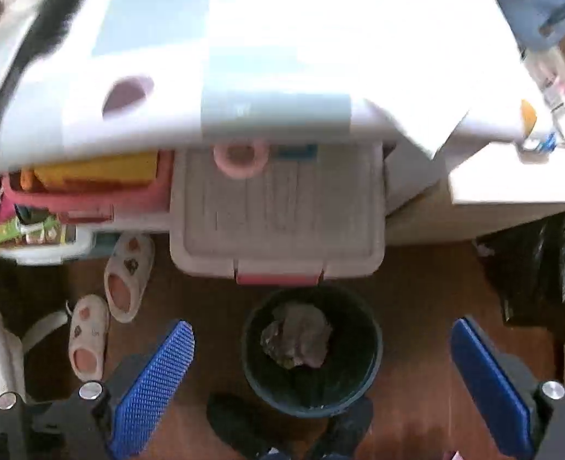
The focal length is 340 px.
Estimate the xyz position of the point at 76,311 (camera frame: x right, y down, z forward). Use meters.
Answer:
(-0.574, 0.221, 0.787)

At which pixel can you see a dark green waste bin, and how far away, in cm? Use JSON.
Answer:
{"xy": [312, 353], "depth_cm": 80.2}

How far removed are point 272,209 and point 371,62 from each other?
0.720 ft

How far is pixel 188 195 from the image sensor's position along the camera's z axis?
1.279 ft

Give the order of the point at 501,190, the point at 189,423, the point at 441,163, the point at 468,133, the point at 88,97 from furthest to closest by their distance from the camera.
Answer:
the point at 189,423 → the point at 501,190 → the point at 441,163 → the point at 468,133 → the point at 88,97

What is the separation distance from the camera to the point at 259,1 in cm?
22.7

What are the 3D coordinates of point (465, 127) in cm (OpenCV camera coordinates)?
(13.5, -7.7, 21.6)

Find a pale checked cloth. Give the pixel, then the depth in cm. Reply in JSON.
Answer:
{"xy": [269, 36], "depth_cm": 21.9}

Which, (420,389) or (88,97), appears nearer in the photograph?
(88,97)

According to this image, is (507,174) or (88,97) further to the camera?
(507,174)

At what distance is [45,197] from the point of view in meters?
0.358

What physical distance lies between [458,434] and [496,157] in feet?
3.045

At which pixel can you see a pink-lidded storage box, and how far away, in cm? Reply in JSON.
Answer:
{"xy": [280, 216], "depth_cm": 39.7}

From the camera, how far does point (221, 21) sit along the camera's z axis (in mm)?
220

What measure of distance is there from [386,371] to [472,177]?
27.03 inches

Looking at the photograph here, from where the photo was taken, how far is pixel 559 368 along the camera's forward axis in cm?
89.4

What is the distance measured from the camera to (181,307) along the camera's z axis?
0.862m

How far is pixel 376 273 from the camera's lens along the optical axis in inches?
36.35

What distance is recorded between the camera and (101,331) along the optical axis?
786 millimetres

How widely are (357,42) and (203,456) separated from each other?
99.4 centimetres
